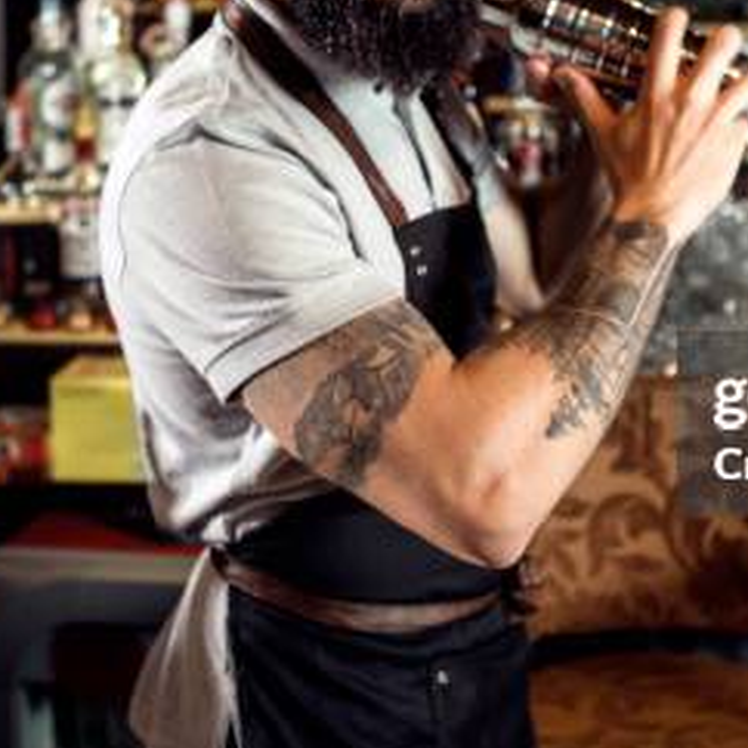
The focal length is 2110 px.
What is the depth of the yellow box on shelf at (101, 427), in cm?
340.6
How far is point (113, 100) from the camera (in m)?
3.53
